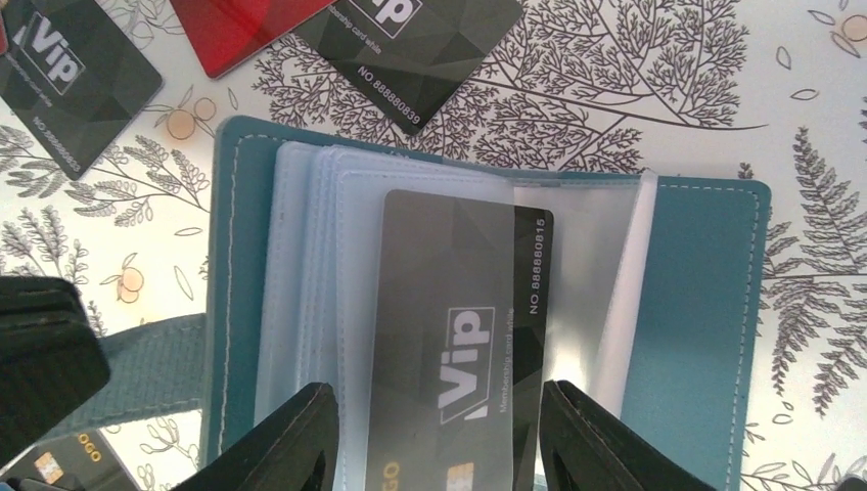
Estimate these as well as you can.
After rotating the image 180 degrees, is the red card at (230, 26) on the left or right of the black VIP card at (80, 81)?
left
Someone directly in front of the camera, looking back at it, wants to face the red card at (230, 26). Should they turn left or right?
right
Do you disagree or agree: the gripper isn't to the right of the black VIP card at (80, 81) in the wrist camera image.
disagree
